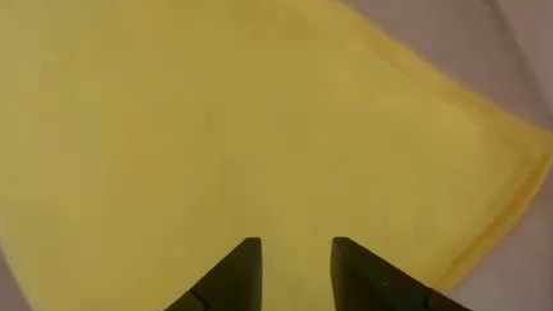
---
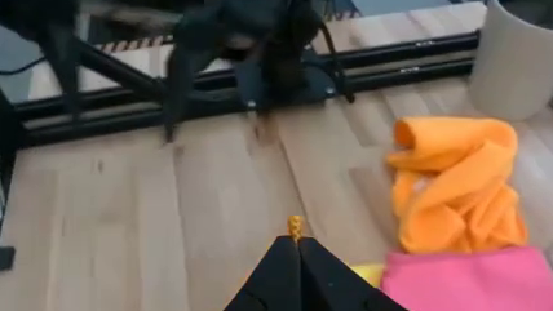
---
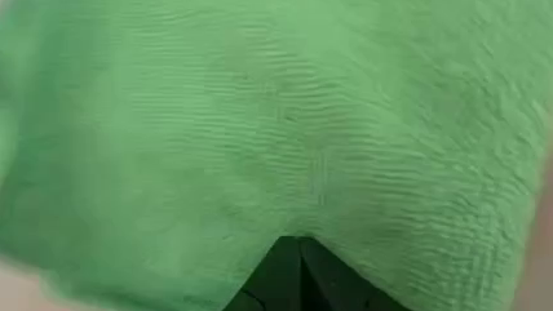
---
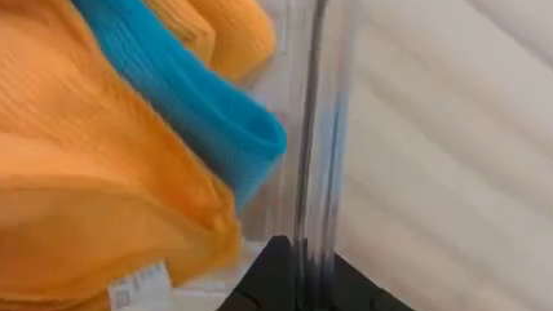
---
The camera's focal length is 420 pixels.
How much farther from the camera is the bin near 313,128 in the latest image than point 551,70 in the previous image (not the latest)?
89 millimeters.
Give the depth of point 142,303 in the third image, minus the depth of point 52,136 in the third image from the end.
-400 millimeters.
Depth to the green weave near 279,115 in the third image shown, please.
Around 119 millimeters.
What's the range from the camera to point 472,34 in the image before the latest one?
Around 104 millimeters.
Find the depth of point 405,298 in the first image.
Around 71 millimeters.
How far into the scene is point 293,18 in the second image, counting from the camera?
Around 488 millimeters.
